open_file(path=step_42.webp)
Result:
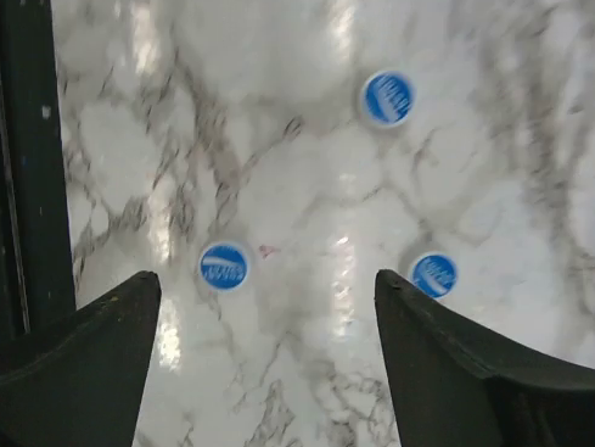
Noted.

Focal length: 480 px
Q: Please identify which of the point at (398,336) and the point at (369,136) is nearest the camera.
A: the point at (398,336)
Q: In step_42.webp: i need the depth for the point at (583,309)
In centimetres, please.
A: 28.3 cm
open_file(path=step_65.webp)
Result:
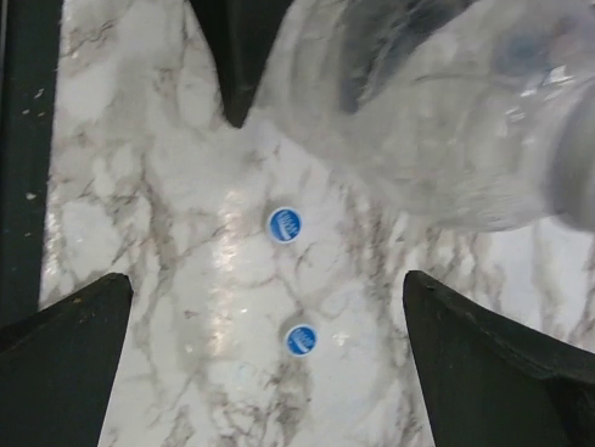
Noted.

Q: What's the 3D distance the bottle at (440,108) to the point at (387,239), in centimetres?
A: 30.9 cm
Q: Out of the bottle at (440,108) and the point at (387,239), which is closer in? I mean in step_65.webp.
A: the bottle at (440,108)
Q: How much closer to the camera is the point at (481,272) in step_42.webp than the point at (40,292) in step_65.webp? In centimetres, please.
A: 6.6 cm
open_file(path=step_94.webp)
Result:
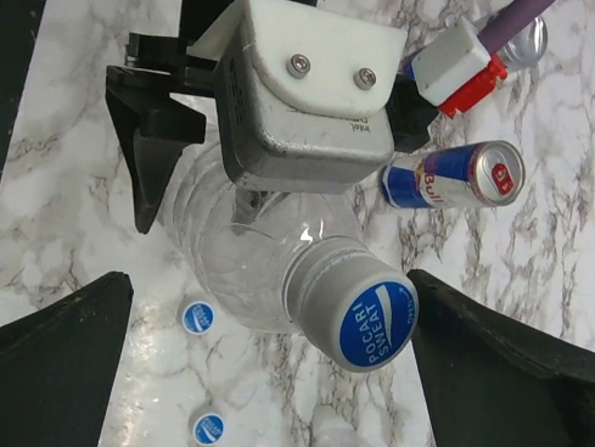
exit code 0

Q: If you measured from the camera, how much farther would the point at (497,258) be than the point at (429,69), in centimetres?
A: 42.4 cm
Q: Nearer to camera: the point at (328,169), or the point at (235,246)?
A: the point at (328,169)
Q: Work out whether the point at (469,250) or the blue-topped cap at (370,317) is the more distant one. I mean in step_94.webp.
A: the point at (469,250)
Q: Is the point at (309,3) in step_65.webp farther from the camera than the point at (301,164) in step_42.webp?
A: no
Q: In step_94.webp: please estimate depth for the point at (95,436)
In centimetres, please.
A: 12.1 cm
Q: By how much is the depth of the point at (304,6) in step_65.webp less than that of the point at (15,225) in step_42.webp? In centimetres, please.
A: 12.1 cm
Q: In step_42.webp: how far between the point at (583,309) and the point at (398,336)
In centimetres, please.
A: 21.5 cm
